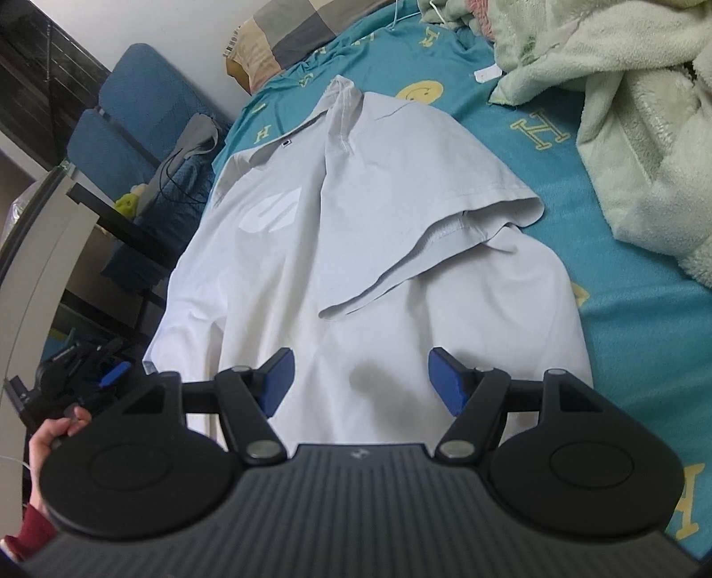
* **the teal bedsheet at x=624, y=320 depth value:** 14.1 centimeters
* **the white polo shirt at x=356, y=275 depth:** 23.7 centimeters
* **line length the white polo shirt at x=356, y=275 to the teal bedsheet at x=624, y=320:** 18.0 centimeters
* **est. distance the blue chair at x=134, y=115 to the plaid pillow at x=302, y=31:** 85.5 centimeters
